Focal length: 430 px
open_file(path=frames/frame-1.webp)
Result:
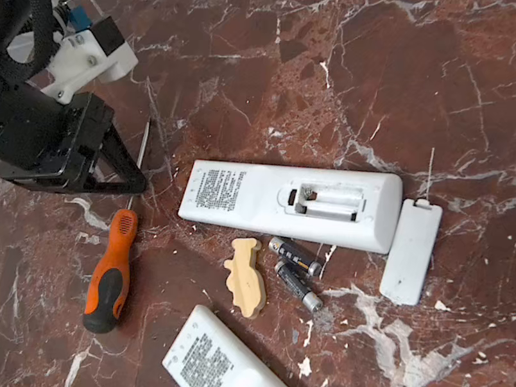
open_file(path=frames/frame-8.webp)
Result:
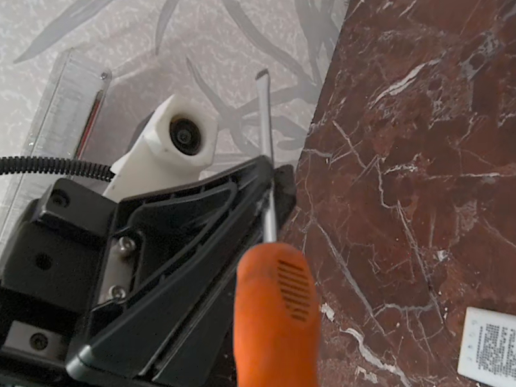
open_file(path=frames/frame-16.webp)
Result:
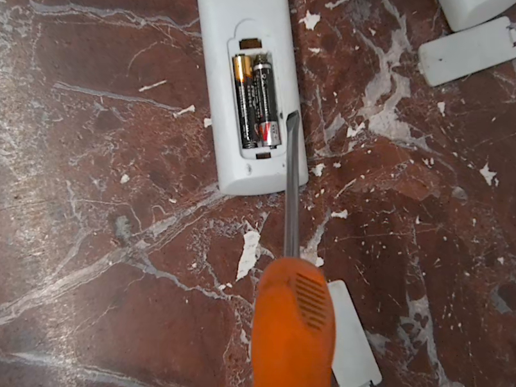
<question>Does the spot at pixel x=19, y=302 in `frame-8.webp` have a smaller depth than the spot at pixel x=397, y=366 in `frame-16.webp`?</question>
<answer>Yep</answer>
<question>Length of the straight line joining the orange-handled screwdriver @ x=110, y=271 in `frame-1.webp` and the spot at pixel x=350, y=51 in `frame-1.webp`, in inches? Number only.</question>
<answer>10.5</answer>
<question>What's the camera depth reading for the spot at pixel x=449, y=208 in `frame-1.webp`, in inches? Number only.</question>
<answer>10.6</answer>
